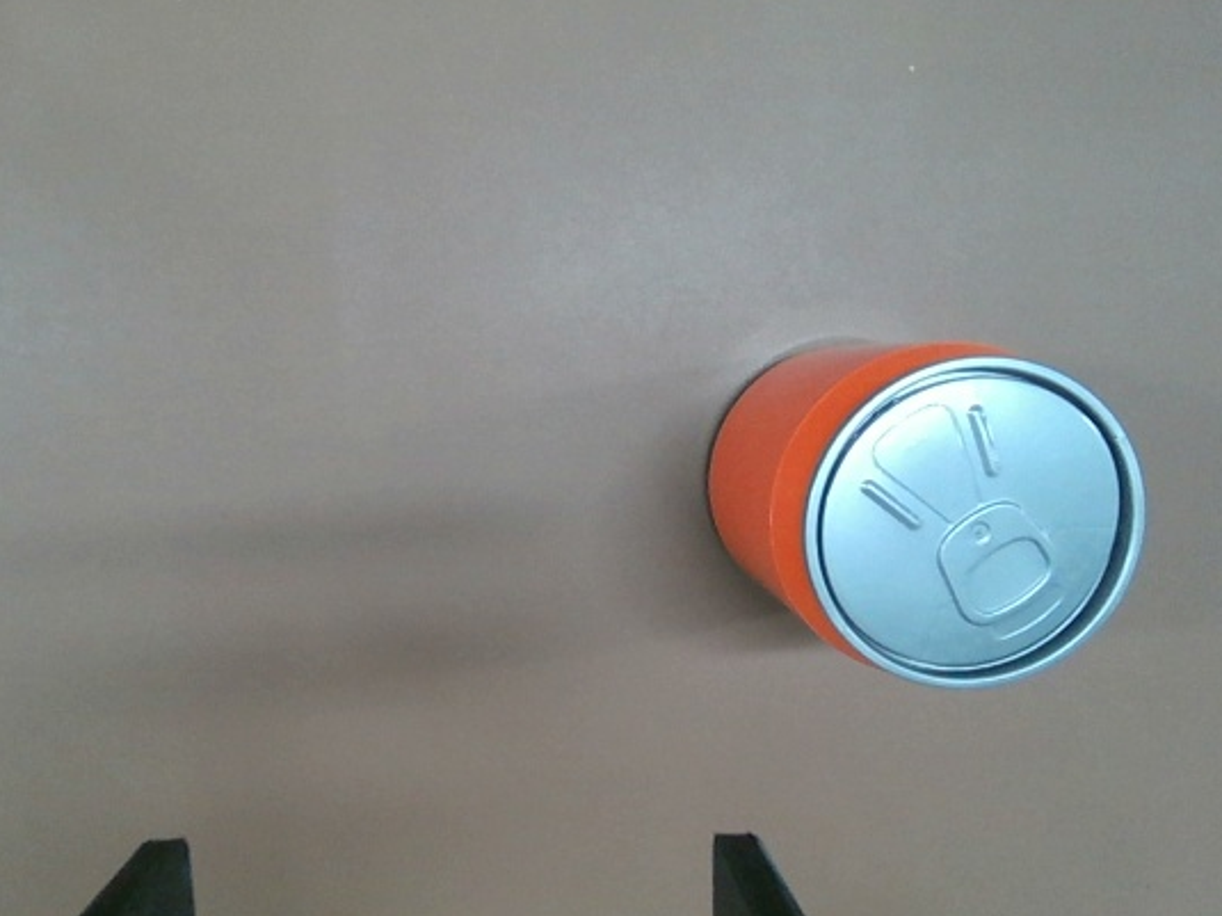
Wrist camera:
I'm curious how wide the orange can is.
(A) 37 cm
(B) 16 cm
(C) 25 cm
B
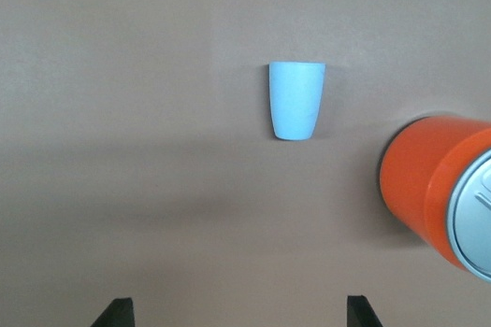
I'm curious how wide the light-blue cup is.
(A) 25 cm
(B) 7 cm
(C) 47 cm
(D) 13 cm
B
